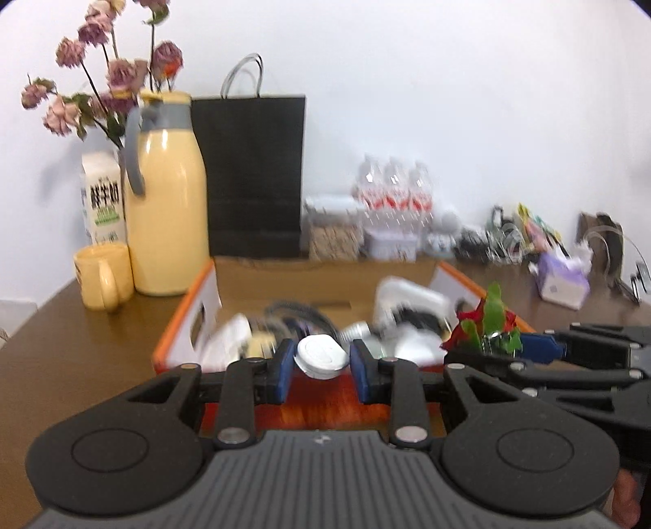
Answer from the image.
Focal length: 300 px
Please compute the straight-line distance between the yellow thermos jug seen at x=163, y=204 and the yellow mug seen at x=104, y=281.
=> Best guess: 0.138 meters.
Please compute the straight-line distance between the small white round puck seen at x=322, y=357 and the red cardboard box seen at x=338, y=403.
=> Best guess: 0.082 meters.
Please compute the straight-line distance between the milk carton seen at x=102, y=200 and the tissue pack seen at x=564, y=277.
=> Best guess: 0.872 meters.
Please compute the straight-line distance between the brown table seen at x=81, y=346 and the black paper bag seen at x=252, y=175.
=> Best guess: 0.404 meters.
